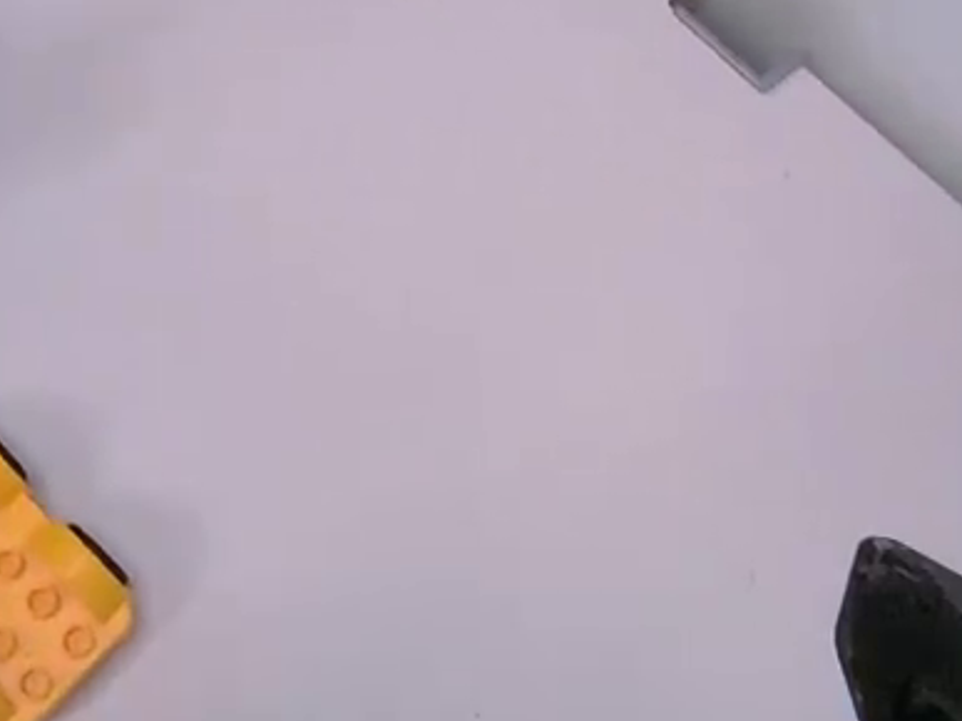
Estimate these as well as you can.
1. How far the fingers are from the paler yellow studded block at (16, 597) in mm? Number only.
227
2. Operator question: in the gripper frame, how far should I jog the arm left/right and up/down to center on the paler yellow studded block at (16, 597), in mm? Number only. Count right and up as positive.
-104, -146
